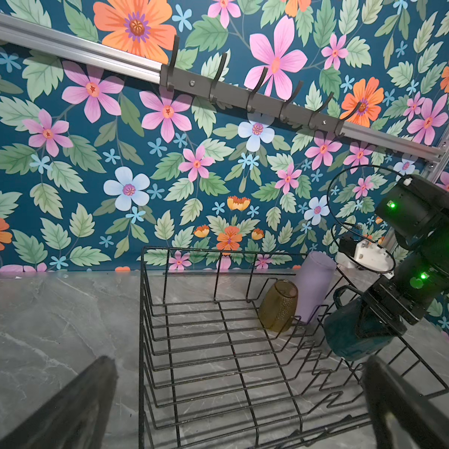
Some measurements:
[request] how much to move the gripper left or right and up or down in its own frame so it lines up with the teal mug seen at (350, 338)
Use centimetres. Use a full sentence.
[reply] The alignment correction needed for the teal mug seen at (350, 338) in the gripper's frame is 18.7 cm to the right and 25.2 cm down.
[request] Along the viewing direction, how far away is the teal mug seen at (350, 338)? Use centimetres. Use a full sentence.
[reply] The z-distance from the camera to the teal mug seen at (350, 338) is 41.4 cm.
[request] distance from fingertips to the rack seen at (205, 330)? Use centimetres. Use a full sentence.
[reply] From the end effector fingertips to the rack seen at (205, 330) it is 43.3 cm.
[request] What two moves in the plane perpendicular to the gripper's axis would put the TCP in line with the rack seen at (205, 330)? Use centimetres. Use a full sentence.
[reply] The alignment correction needed for the rack seen at (205, 330) in the gripper frame is 6.3 cm to the left and 30.7 cm down.
